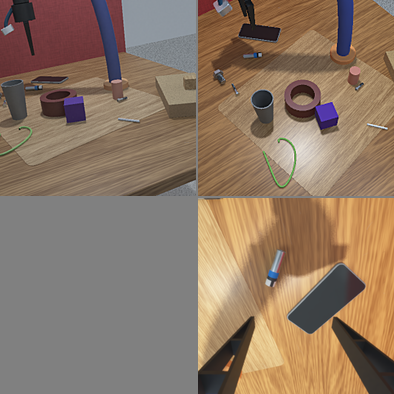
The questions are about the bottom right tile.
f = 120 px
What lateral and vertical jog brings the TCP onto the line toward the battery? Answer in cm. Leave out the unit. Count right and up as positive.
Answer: (-2.1, 2.7)
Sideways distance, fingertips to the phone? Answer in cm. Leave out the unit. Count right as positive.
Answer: 7.6
